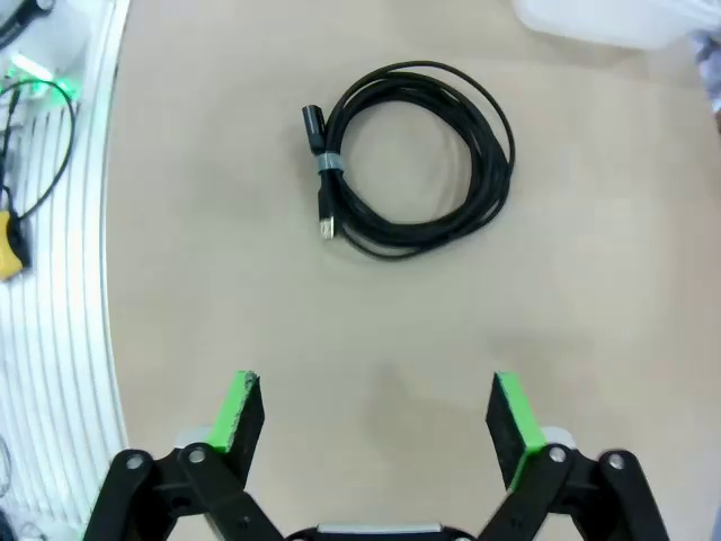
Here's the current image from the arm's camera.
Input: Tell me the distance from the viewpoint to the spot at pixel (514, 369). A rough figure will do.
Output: About 282 mm.
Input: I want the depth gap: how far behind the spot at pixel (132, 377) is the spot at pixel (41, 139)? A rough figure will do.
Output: About 145 mm.
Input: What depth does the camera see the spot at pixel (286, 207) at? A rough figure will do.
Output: About 282 mm.
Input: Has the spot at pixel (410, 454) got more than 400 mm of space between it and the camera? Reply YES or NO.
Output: NO.
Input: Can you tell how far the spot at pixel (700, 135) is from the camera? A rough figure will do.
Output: About 293 mm.
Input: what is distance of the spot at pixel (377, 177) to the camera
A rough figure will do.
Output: About 284 mm.
